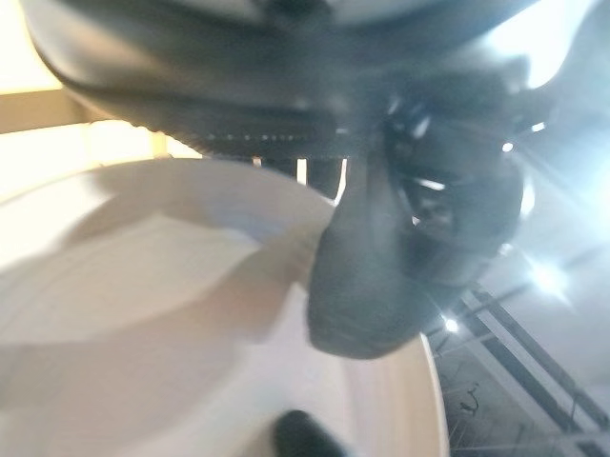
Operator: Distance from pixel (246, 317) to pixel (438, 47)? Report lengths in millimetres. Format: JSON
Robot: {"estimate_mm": 75}
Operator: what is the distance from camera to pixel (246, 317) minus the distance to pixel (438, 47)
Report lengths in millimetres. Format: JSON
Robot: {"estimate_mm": 21}
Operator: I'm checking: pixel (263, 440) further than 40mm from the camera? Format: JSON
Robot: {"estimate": true}
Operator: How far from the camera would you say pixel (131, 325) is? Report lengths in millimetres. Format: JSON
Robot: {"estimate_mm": 69}
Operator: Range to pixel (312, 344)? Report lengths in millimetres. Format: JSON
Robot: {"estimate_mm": 66}
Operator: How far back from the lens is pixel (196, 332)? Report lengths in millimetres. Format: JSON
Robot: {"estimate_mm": 74}
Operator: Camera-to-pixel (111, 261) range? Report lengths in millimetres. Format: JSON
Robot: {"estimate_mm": 67}
